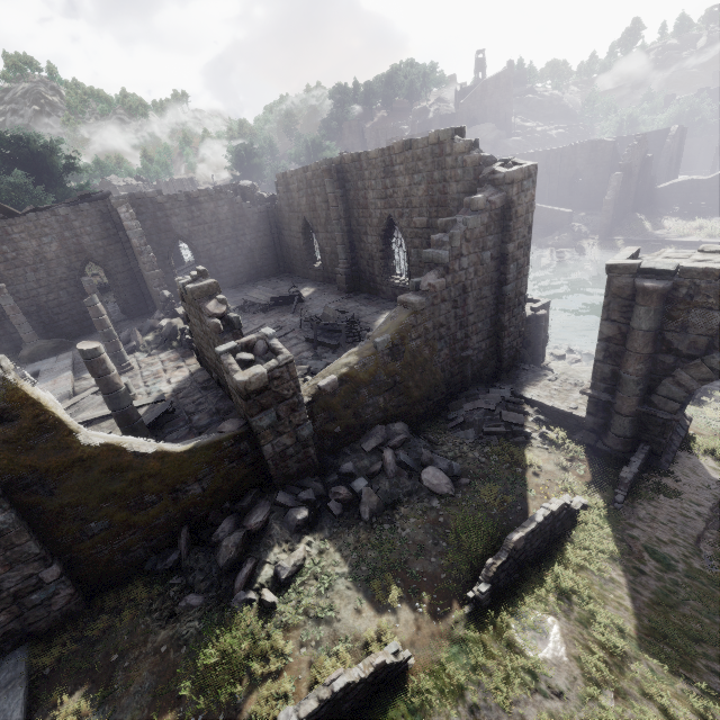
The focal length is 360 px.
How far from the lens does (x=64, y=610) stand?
23.4ft

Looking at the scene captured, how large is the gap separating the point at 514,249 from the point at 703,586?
32.1 ft

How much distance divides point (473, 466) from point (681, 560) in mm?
4619

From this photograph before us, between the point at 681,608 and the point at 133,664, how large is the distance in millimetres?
9935

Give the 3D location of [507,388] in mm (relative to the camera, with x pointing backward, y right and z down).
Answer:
(-13258, 5448, 1056)

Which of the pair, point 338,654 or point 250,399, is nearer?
point 338,654

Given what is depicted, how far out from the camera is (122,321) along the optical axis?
2325 centimetres

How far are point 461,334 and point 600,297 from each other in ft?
75.7

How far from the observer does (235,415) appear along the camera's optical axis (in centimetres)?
1105

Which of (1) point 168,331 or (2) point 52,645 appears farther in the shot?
(1) point 168,331

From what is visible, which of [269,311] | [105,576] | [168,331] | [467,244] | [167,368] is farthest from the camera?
[269,311]

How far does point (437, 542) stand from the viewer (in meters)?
8.21

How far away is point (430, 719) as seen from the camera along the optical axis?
17.5ft

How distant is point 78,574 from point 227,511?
9.78ft

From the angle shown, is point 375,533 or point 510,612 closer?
point 510,612

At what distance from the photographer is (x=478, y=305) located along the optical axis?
497 inches

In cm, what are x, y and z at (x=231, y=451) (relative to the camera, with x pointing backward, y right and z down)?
(-852, -305, 217)

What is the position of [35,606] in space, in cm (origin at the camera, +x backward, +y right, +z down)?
(-682, -615, 468)

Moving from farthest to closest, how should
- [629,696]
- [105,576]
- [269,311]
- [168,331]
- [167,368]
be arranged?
1. [269,311]
2. [168,331]
3. [167,368]
4. [105,576]
5. [629,696]

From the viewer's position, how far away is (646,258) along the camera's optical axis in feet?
31.4

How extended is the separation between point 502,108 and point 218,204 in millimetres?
75311

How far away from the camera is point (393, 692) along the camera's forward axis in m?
5.73

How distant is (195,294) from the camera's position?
9.84m
